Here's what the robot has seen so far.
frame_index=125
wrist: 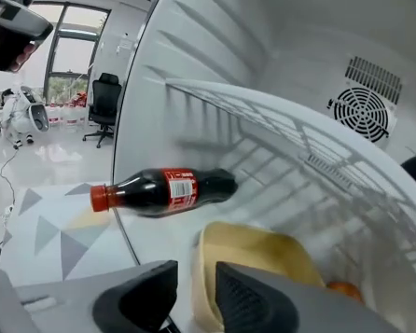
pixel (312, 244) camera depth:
184 millimetres
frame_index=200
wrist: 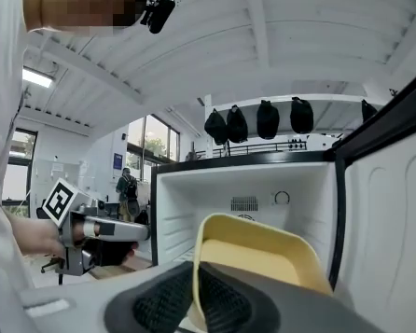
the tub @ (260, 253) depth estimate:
148 millimetres
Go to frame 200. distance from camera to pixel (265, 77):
1777 millimetres
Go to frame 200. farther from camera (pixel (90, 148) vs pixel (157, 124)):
pixel (157, 124)
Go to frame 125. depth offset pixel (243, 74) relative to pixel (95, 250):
89 millimetres
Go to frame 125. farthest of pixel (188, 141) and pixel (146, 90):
pixel (188, 141)
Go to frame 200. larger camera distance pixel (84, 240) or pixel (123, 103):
pixel (123, 103)
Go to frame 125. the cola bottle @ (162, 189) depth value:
167 millimetres
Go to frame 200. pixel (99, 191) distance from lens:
3034 millimetres
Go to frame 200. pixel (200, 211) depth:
493 millimetres
